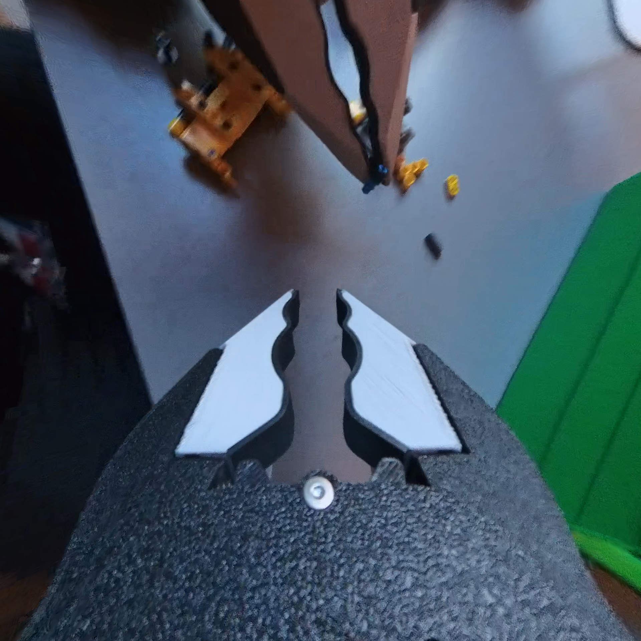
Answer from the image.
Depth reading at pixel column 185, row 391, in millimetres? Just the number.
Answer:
78
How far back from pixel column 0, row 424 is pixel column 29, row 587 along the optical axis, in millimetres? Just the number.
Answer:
386
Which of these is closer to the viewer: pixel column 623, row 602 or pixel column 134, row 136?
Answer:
pixel column 134, row 136
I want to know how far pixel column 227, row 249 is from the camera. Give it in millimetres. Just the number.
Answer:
180
